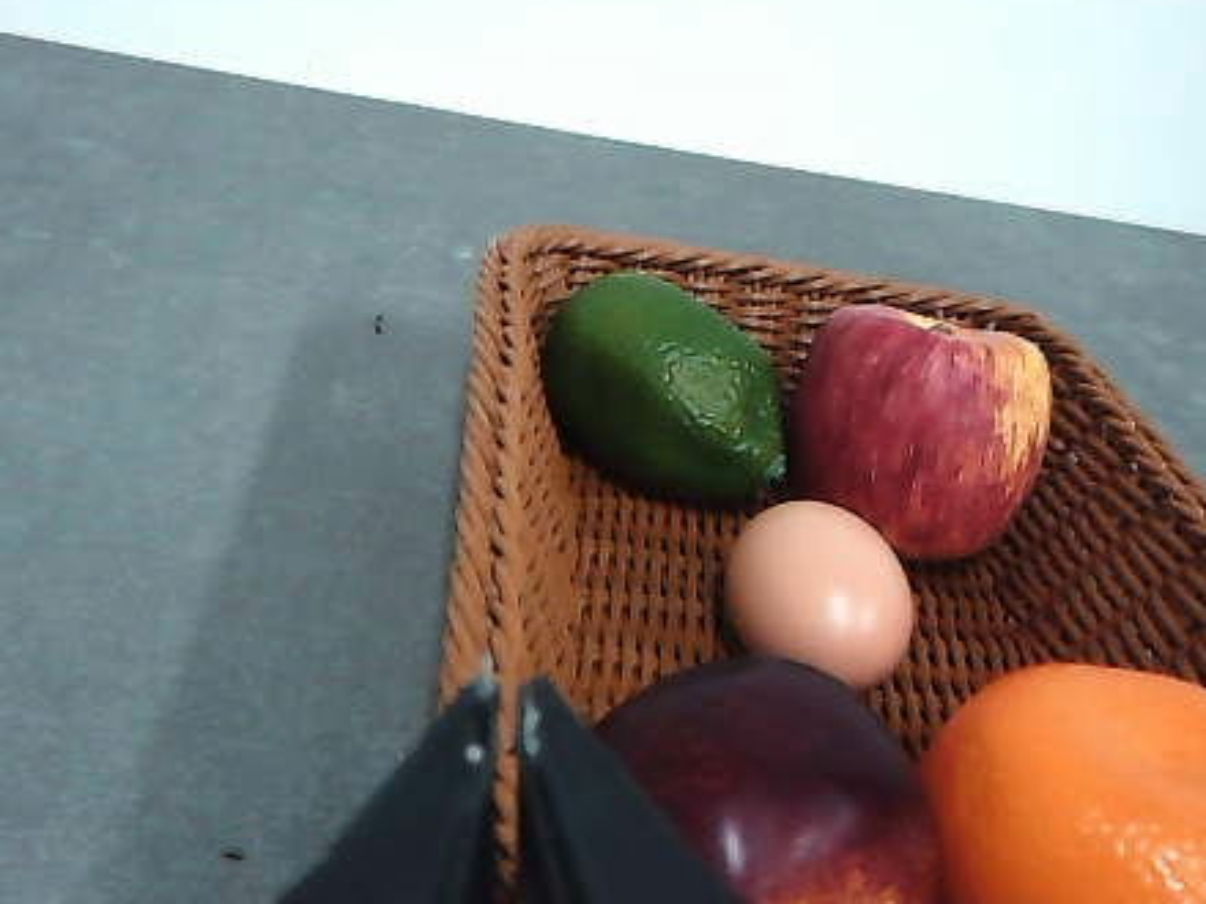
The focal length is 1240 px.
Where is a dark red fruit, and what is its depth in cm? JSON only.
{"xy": [785, 804], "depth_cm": 20.4}
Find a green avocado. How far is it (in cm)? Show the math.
Location: (661, 387)
Edges: (552, 316), (779, 478)
Size in pixels = √((779 − 552)² + (478 − 316)²) = 279 px
Physical size ≈ 8.4 cm
Depth = focal length × physical size ÷ size in pixels = 1240 × 8.4 ÷ 279 = 37.3 cm
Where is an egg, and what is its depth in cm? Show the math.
Location: (818, 587)
Edges: (726, 557), (916, 621)
Size in pixels = √((916 − 726)² + (621 − 557)²) = 200 px
Physical size ≈ 4.8 cm
Depth = focal length × physical size ÷ size in pixels = 1240 × 4.8 ÷ 200 = 29.8 cm
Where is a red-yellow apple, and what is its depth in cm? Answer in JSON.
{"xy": [925, 428], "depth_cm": 33.7}
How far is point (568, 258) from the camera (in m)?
0.41
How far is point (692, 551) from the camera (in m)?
0.36
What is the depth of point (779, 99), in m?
0.72
